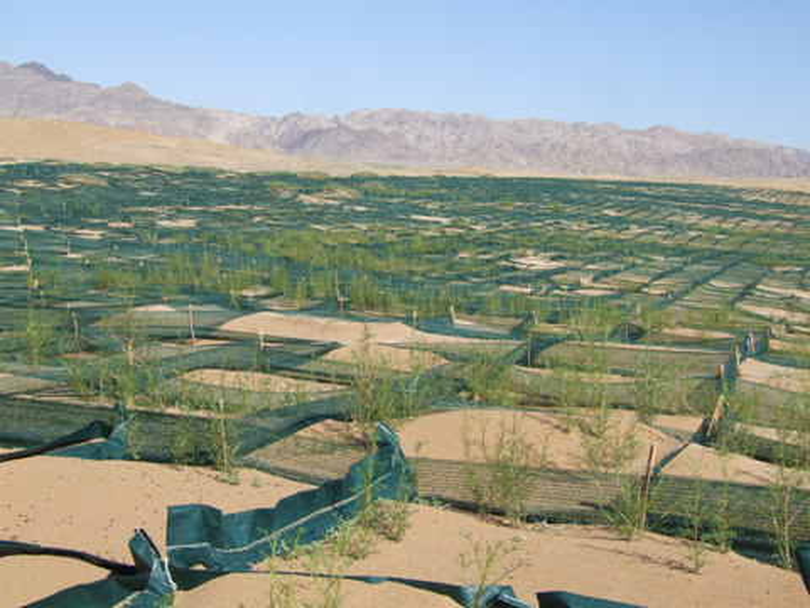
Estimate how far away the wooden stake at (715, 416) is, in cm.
493.9
